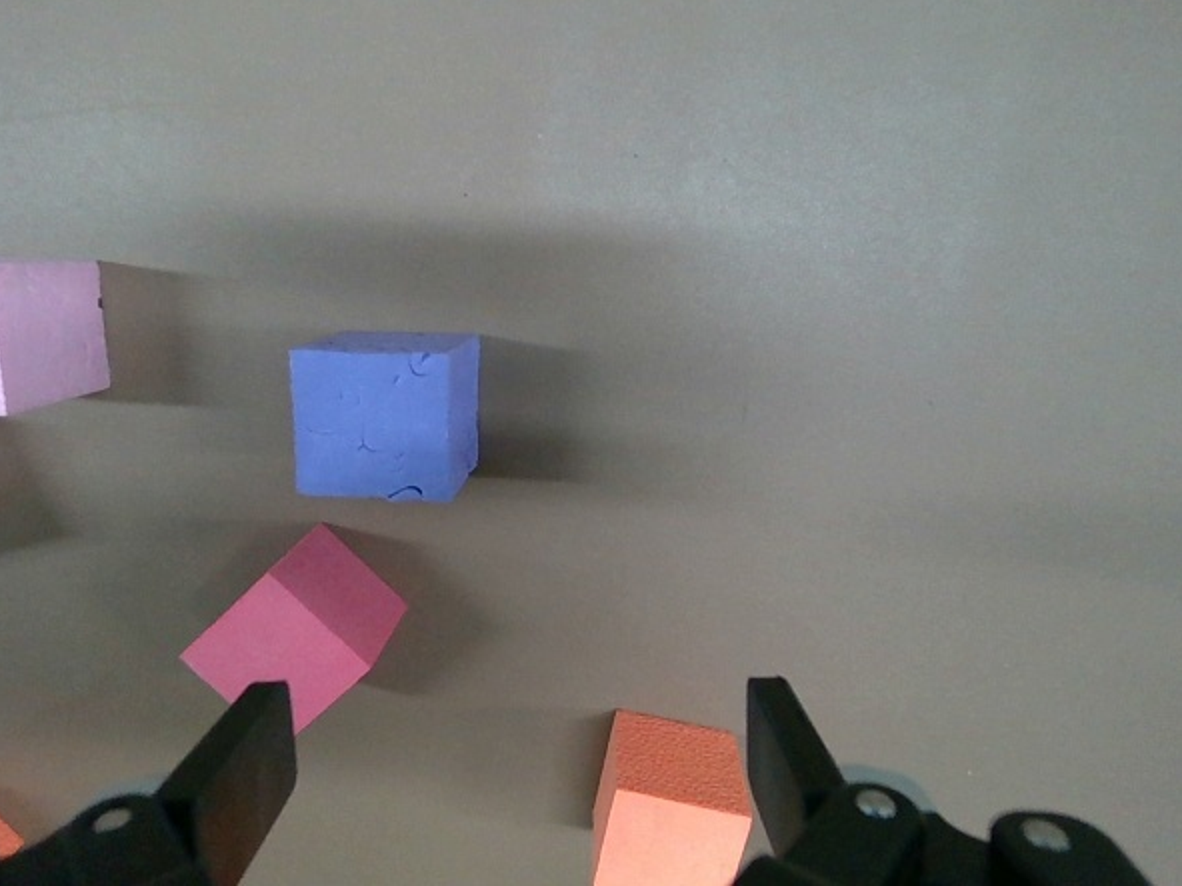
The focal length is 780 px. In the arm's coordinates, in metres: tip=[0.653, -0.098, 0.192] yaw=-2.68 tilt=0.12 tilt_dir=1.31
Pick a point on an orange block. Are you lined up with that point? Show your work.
Orange block: at (673, 805)
Where the gripper would land: (579, 450)
Gap right in the image ≈ 0.042 m
Gap up in the image ≈ -0.140 m
Image right, in the arm's axes = (cos(yaw), sin(yaw)) = (cos(-2.68), sin(-2.68)) = (-0.895, -0.445)
Image up, in the arm's axes = (-sin(yaw), cos(yaw)) = (0.445, -0.895)
Move = gap right × image right + gap up × image up = 0.042 × (-0.895, -0.445) + (-0.140) × (0.445, -0.895) = (-0.100, 0.107) m
Target = tip + move = (0.653, -0.098) + (-0.100, 0.107) = (0.553, 0.009) m
Length of the move = √((-0.100)² + 0.107²) = 0.146 m
Lined up (within 0.02 m)? 0.146 ≥ 0.02, so no
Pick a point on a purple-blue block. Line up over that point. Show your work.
Purple-blue block: at (383, 401)
Where the gripper would land: (579, 450)
Gap right in the image ≈ -0.071 m
Gap up in the image ≈ 0.034 m
Image right, in the arm's axes = (cos(yaw), sin(yaw)) = (cos(-2.68), sin(-2.68)) = (-0.895, -0.445)
Image up, in the arm's axes = (-sin(yaw), cos(yaw)) = (0.445, -0.895)
Move = gap right × image right + gap up × image up = -0.071 × (-0.895, -0.445) + 0.034 × (0.445, -0.895) = (0.079, 0.001) m
Target = tip + move = (0.653, -0.098) + (0.079, 0.001) = (0.732, -0.097) m
Length of the move = √(0.079² + 0.001²) = 0.079 m
Lined up before the move (within 0.02 m)? 0.079 ≥ 0.02, so no
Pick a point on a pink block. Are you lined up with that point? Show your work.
Pink block: at (317, 621)
Where the gripper would land: (579, 450)
Gap right in the image ≈ -0.105 m
Gap up in the image ≈ -0.058 m
Image right, in the arm's axes = (cos(yaw), sin(yaw)) = (cos(-2.68), sin(-2.68)) = (-0.895, -0.445)
Image up, in the arm's axes = (-sin(yaw), cos(yaw)) = (0.445, -0.895)
Move = gap right × image right + gap up × image up = -0.105 × (-0.895, -0.445) + (-0.058) × (0.445, -0.895) = (0.068, 0.099) m
Target = tip + move = (0.653, -0.098) + (0.068, 0.099) = (0.721, 0.001) m
Length of the move = √(0.068² + 0.099²) = 0.120 m
Lined up (within 0.02 m)? 0.120 ≥ 0.02, so no
